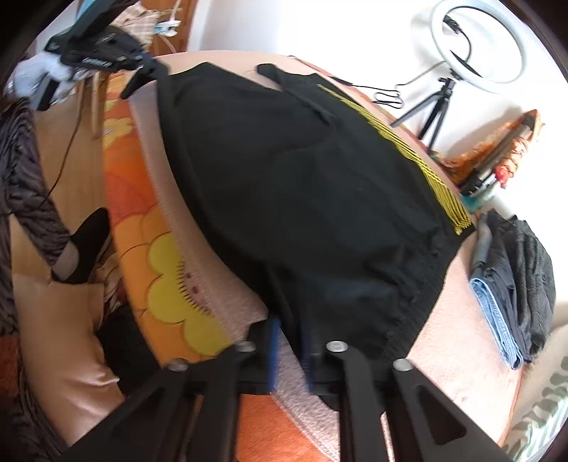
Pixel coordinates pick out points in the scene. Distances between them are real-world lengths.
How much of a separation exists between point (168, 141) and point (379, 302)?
0.681 ft

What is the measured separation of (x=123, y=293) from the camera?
0.368 metres

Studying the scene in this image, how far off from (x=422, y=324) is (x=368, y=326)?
59 mm

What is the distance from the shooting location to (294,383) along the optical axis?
0.110 m

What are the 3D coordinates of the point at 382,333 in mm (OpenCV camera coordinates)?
(66, 58, 133)

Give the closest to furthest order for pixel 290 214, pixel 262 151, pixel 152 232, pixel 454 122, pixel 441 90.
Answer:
pixel 152 232, pixel 290 214, pixel 262 151, pixel 441 90, pixel 454 122

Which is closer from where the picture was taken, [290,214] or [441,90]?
[290,214]

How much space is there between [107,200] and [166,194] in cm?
5.0

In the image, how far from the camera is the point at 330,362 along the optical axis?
0.243 feet

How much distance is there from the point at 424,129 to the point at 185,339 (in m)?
0.624

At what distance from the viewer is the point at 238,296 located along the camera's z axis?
122 millimetres

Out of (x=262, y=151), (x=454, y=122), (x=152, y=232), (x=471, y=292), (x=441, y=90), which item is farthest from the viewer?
(x=454, y=122)

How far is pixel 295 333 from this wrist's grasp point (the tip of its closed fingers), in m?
0.020

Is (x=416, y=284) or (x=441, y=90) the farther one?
(x=441, y=90)

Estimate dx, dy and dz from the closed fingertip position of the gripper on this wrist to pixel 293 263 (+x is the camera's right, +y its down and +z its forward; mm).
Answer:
(3, -27, 5)

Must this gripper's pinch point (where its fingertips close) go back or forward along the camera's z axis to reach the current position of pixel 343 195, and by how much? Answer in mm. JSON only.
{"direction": "forward", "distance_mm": 46}

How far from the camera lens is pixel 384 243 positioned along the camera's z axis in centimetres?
16.9

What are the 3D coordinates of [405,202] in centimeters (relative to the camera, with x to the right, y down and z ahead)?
(13.1, -5.0, 21.4)

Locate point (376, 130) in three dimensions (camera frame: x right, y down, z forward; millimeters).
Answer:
(159, -206, 326)

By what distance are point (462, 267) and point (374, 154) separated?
199mm

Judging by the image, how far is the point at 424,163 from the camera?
1.065 ft

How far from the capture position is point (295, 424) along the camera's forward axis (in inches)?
3.90

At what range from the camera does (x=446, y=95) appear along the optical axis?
294 mm

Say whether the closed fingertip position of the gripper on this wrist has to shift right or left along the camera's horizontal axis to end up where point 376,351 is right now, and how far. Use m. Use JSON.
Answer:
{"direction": "right", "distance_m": 0.059}

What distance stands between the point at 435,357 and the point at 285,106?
1.034 ft

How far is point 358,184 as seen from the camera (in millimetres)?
193

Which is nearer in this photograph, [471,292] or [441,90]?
[471,292]
